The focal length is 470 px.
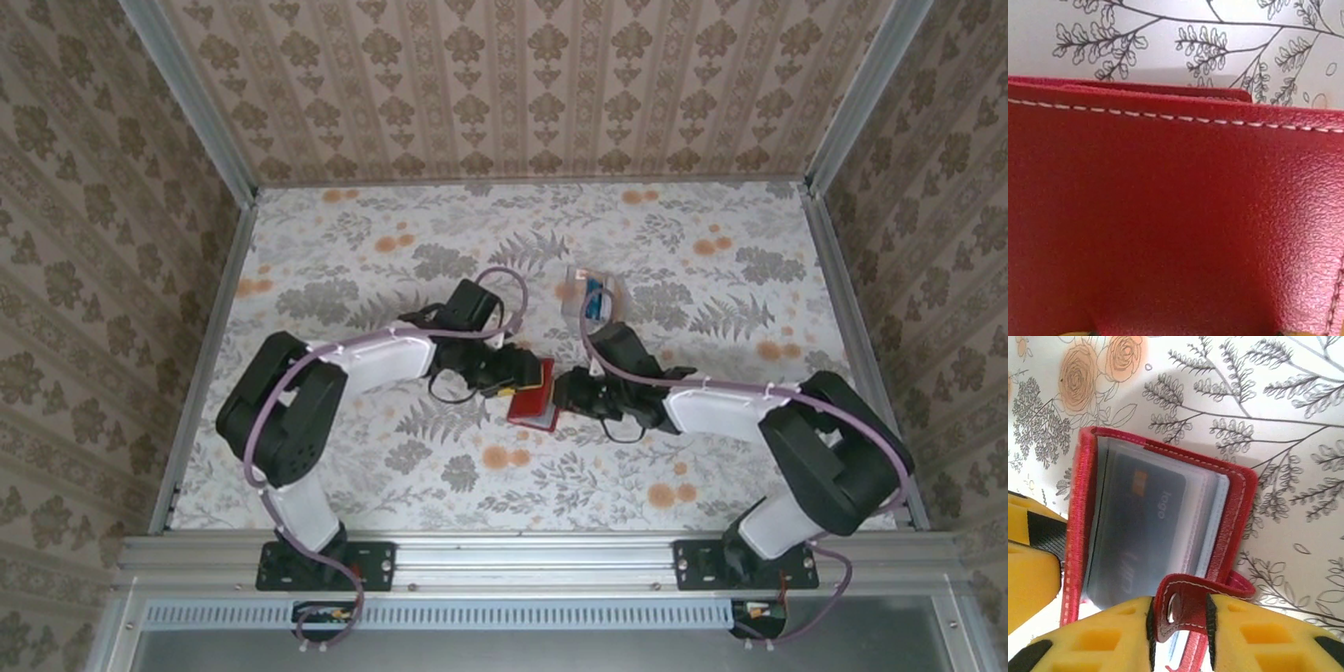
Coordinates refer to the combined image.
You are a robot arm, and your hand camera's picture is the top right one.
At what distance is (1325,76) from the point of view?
0.563 feet

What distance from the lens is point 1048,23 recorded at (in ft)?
0.334

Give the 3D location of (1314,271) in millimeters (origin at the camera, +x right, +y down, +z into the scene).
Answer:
(26, 19, 87)

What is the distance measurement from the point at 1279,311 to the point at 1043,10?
3.07 inches

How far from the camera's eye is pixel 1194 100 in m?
0.081

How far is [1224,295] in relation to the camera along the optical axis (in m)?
0.089

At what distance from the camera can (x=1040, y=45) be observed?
0.334 feet

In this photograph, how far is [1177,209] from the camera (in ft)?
0.280

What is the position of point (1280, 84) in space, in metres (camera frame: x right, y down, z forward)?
(0.034, -0.028, 0.156)

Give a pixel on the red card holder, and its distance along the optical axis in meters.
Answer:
(1174, 204), 0.085 meters

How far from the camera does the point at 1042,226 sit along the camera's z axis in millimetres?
89

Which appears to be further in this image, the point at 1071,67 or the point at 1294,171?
the point at 1071,67

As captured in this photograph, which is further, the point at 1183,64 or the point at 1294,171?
the point at 1183,64

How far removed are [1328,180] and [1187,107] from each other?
0.091 ft

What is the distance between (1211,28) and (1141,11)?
0.078 ft

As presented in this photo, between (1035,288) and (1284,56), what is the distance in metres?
0.106

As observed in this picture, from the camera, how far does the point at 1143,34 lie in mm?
118
